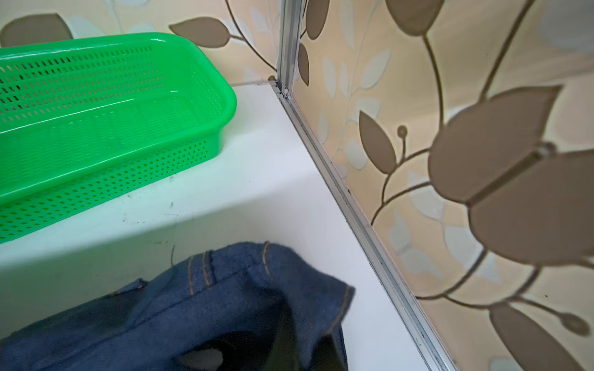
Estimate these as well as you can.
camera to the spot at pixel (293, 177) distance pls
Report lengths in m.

about 0.375 metres

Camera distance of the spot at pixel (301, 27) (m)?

about 0.459 metres

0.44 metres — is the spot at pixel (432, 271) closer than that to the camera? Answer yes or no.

yes

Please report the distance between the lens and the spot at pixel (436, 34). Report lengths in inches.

about 8.7 inches

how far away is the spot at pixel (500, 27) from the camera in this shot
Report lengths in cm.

about 17.3 centimetres

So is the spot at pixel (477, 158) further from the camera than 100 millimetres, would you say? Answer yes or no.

yes

